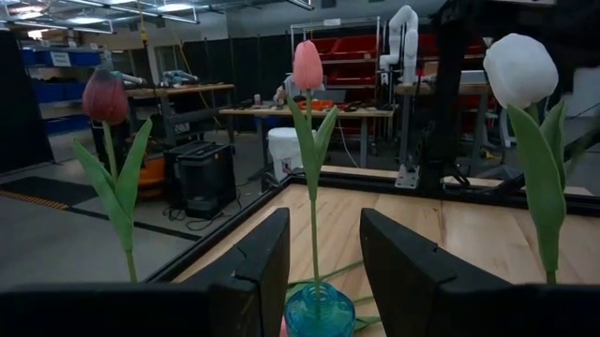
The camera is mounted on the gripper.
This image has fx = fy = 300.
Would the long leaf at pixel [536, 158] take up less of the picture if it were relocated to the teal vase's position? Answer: Yes
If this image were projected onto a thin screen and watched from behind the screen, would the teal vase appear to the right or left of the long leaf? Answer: Right
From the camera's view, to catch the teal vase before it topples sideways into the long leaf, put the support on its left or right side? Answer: Right
